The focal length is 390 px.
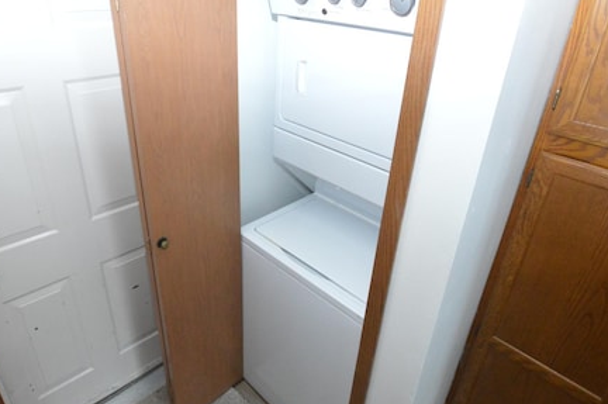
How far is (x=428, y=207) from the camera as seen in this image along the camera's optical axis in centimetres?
85

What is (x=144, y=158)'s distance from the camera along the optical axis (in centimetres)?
105

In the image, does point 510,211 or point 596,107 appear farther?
point 510,211

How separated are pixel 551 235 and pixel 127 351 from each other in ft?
5.62

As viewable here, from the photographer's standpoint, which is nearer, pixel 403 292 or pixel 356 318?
pixel 403 292

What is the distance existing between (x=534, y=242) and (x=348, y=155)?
0.59 m

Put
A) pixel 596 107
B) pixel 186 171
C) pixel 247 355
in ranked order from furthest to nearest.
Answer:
pixel 247 355 → pixel 186 171 → pixel 596 107

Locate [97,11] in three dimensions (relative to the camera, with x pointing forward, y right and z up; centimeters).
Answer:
(114, -66, 61)

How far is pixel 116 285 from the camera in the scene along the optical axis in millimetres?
1574

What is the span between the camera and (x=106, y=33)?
118 cm

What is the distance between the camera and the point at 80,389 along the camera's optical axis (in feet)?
5.38

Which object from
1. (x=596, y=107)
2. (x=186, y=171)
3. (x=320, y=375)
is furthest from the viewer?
(x=320, y=375)

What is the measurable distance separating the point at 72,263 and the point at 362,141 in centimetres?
114

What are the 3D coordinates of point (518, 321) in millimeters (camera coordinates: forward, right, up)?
(1274, 652, -361)

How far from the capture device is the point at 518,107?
85 cm

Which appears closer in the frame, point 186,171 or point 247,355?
point 186,171

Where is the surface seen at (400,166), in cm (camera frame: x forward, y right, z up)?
(85, 20, 8)

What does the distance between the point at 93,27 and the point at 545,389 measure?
5.90ft

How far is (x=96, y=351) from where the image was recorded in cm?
163

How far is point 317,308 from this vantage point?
1.29 metres

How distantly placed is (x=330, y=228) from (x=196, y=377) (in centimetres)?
83

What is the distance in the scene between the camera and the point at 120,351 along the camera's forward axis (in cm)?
172

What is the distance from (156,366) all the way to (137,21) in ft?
5.37
